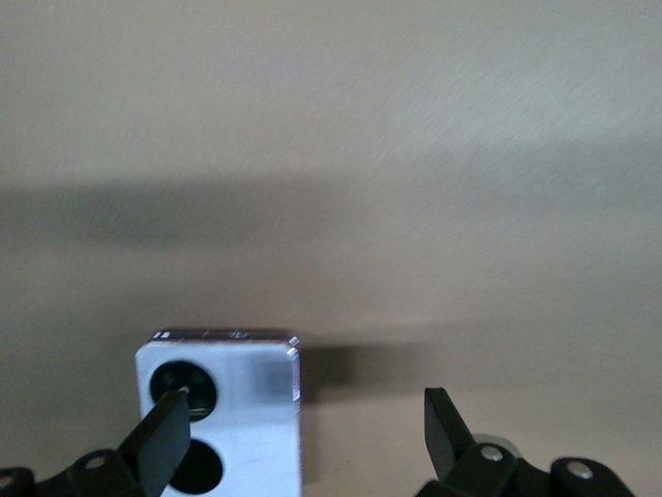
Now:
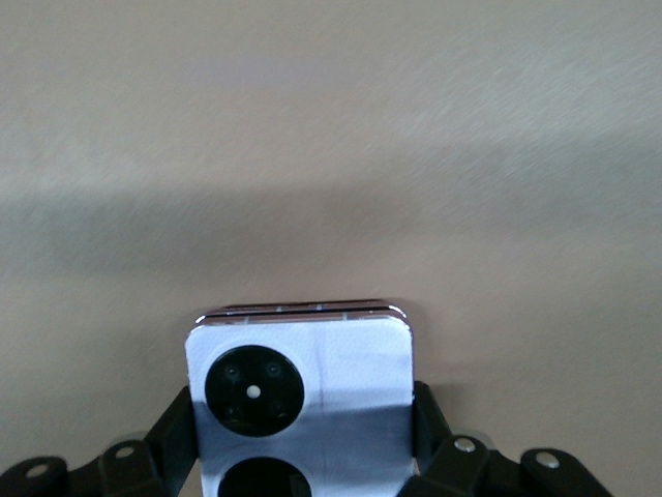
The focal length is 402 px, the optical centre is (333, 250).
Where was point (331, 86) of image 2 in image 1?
[257, 165]
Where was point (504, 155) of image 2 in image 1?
[385, 218]
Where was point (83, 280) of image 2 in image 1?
[73, 300]
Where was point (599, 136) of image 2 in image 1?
[455, 206]
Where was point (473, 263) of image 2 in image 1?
[363, 296]
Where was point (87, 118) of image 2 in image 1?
[76, 182]
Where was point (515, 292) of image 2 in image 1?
[395, 318]
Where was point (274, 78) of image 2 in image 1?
[215, 157]
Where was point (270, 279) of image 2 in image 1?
[213, 303]
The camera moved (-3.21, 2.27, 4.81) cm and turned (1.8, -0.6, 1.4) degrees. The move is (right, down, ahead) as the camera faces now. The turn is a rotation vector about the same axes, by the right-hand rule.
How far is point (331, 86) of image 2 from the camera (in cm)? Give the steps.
Same point in image 1: (257, 165)
Lens distortion: small
Corrected for the turn = (257, 165) rotated by (-1.8, 0.6, -1.4) degrees = (260, 180)
Shift in y = 180 - 86 = 94 px
Pixels from centre = 180 - 250 = -70 px
Depth = (focal length × move down - pixels from centre × move ahead) / shift = (402 × 2.27 - (-70) × 4.81) / 94 = (912.54 - (-336.7)) / 94 = 1249.24 / 94 = 13.3 cm
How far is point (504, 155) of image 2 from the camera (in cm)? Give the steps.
Same point in image 1: (385, 218)
Lens distortion: small
Corrected for the turn = (385, 218) rotated by (-1.8, 0.6, -1.4) degrees = (389, 229)
Shift in x = 389 - 504 = -115 px
Pixels from centre = 389 - 333 = 56 px
Depth = (focal length × move right - pixels from centre × move ahead) / shift = (402 × (-3.21) - 56 × 4.81) / (-115) = (-1290.42 - 269.36) / (-115) = -1559.78 / (-115) = 13.6 cm
